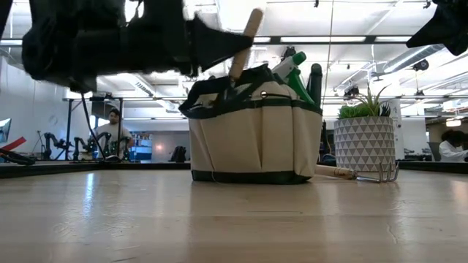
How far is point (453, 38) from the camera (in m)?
0.450
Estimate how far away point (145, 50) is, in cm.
27.5
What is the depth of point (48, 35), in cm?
27.2
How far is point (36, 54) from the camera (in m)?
0.275
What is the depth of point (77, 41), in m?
0.266
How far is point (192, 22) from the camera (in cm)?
26.3
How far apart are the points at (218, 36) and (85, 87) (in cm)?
16.9
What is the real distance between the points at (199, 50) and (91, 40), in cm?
12.2
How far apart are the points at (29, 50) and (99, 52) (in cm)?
8.7
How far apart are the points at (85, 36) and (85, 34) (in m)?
0.003
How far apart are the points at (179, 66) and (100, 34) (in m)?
0.093
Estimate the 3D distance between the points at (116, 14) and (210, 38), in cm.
12.6
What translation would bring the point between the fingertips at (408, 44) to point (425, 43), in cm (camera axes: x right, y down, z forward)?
2.2, 0.2, -1.5
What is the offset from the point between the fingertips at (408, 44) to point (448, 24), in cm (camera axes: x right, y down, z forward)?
3.5, -1.8, -5.2
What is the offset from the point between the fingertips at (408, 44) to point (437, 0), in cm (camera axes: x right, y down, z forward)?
6.2, -9.2, 0.3
